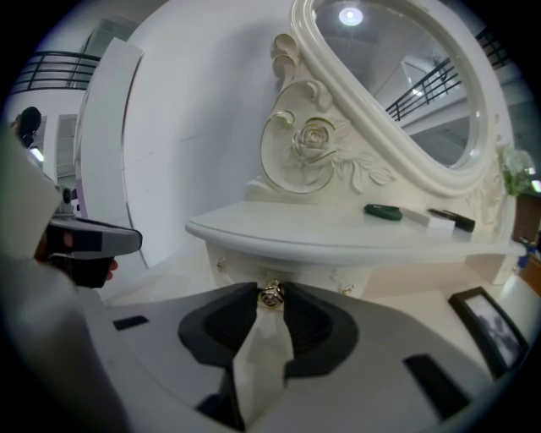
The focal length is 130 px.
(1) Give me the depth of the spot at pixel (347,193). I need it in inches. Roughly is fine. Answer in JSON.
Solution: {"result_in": 7}
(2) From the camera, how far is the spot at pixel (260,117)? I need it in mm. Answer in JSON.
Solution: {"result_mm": 215}
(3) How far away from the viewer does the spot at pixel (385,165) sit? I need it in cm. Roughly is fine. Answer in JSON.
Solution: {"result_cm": 14}
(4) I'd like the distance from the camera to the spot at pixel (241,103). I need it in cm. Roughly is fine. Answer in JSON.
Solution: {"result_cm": 22}
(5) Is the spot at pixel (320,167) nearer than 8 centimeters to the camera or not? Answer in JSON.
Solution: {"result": false}
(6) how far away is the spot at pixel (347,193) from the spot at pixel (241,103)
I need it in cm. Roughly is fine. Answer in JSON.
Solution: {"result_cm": 28}
